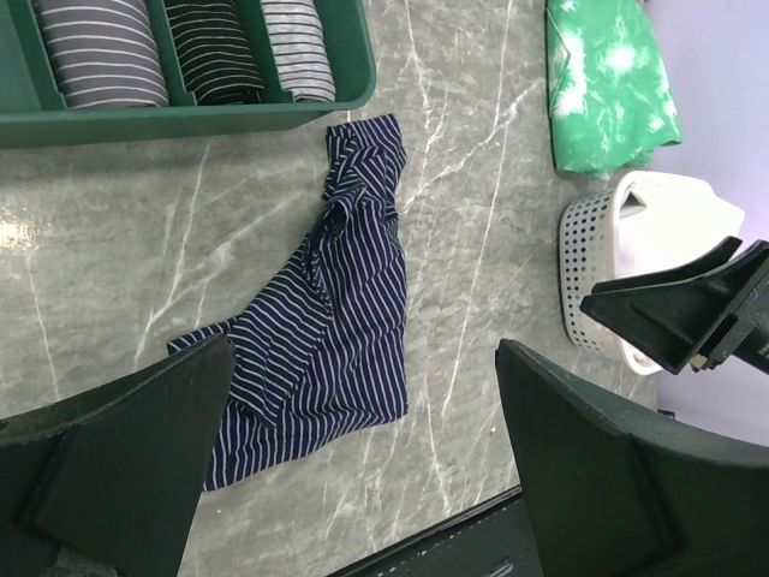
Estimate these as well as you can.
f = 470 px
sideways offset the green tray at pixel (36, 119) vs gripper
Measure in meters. left 0.14 m
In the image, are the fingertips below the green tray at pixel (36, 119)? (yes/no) yes
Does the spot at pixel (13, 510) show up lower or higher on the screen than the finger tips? lower
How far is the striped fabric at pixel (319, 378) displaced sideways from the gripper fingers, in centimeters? left 4 cm
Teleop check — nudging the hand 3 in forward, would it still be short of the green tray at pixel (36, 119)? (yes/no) yes
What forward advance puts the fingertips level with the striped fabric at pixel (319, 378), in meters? 0.09 m
